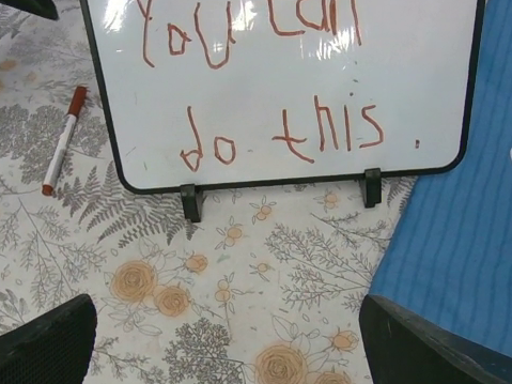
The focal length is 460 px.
How far away from the fingertips is the whiteboard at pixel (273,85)?
~26.7 centimeters.
Left or right of the gripper: the marker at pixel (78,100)?
Left.
How far does the camera sit from the marker?
~50.8 centimeters.
